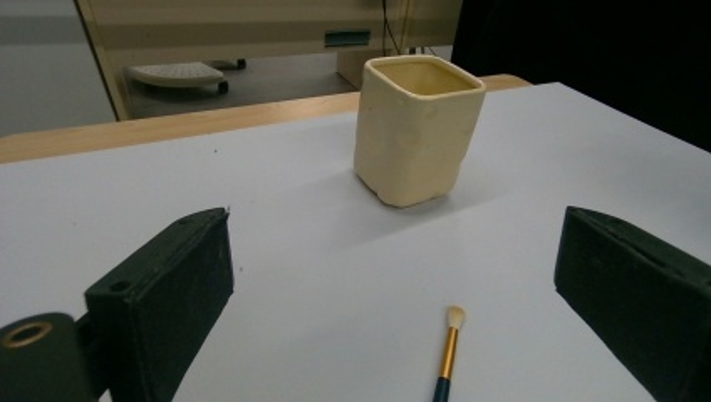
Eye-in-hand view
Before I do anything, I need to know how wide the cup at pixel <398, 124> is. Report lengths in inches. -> 3.7 inches
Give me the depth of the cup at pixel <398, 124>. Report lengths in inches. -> 10.8 inches
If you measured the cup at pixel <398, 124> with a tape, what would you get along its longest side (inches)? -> 5.3 inches
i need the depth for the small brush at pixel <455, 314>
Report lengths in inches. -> 9.7 inches
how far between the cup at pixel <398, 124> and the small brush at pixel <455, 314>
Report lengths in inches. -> 5.6 inches
